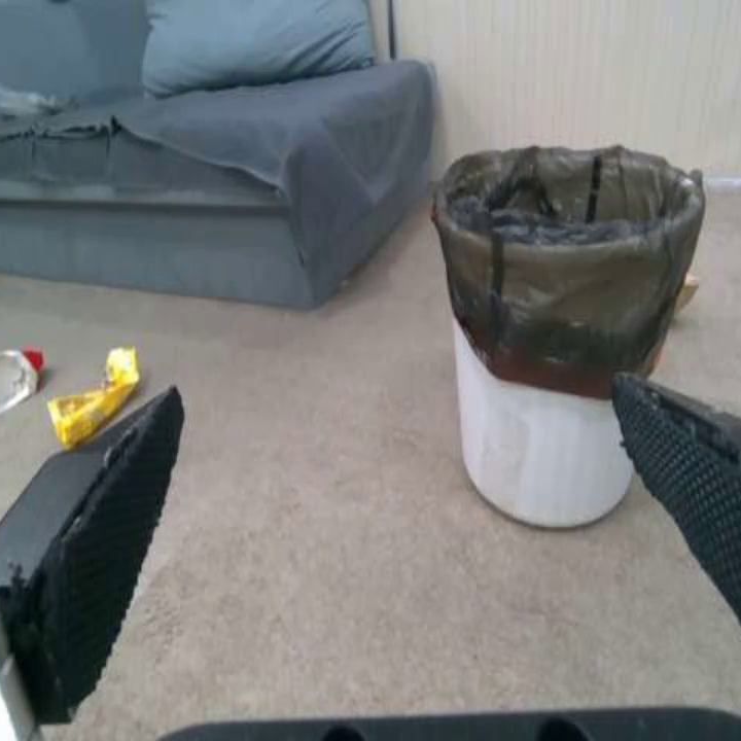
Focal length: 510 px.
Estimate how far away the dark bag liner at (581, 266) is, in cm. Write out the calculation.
True span: about 22.4 cm
Edges: (440, 239), (680, 286)
Apparent span = sqrt((680 - 440)^2 + (286 - 239)^2) = 245 px
Distance = focal length * true span / apparent span = 510 * 22.4 / 245 = 46.6 cm
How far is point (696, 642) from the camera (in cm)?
46.3
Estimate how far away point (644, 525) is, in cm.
57.1
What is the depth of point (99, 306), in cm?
127.5
